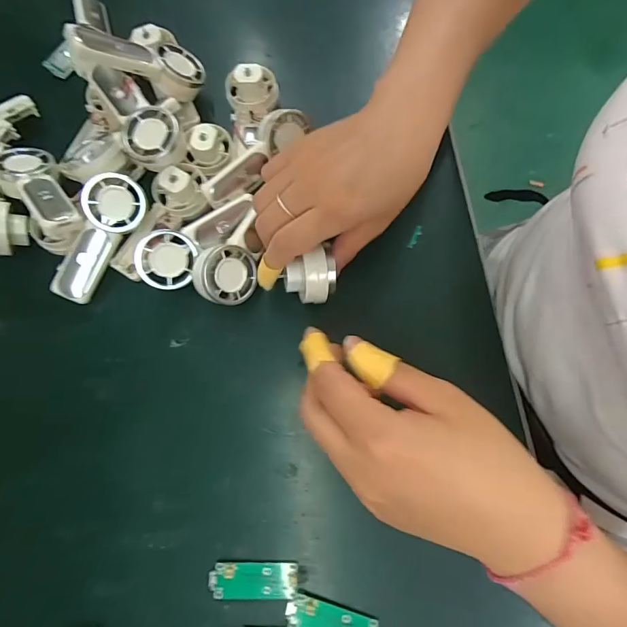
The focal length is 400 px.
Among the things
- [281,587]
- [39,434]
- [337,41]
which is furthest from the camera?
[337,41]

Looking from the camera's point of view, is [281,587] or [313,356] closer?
[313,356]

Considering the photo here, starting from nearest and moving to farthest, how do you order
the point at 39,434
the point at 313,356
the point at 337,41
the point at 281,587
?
the point at 313,356
the point at 281,587
the point at 39,434
the point at 337,41

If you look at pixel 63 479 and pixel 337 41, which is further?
pixel 337 41

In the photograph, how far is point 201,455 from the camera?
0.846 feet

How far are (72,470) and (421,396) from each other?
229 millimetres

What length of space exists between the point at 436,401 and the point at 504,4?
0.272 m

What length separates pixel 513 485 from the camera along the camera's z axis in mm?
163

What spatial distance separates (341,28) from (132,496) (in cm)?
82.3

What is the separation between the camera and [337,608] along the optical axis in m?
0.233

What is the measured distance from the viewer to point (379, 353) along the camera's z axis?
20.1 centimetres

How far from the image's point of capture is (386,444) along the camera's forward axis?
0.541 ft

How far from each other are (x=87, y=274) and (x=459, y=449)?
0.256m

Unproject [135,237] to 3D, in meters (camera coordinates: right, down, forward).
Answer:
(-0.131, -0.056, 0.293)

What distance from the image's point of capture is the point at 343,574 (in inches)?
9.45

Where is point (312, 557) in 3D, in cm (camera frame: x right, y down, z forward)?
(-0.1, 14.8, 24.1)

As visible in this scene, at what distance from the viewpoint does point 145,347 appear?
0.926ft

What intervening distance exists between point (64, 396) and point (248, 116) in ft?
0.804

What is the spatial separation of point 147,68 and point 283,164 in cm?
13.2

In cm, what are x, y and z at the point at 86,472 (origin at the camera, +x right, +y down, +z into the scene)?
(-14.7, 10.3, 25.7)

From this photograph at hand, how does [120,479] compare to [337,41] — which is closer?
[120,479]

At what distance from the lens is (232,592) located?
23.3 cm

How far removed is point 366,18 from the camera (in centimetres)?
71.8
